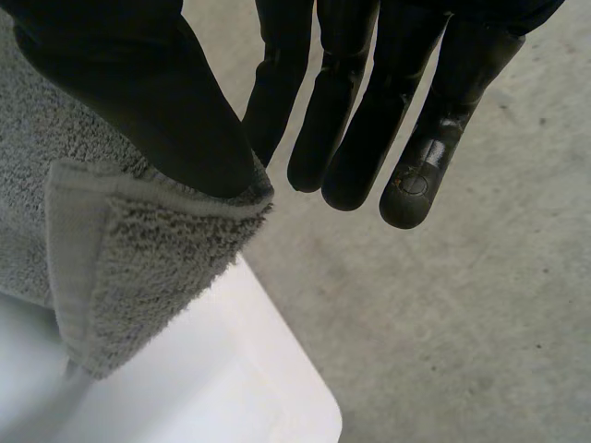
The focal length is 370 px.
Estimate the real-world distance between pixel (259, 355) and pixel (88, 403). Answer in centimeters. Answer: 30.2 cm.
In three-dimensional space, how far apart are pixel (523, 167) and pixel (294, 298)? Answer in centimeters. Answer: 48.3 cm.
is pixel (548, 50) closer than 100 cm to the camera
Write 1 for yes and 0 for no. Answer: 1
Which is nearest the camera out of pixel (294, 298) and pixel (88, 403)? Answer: Pixel (88, 403).
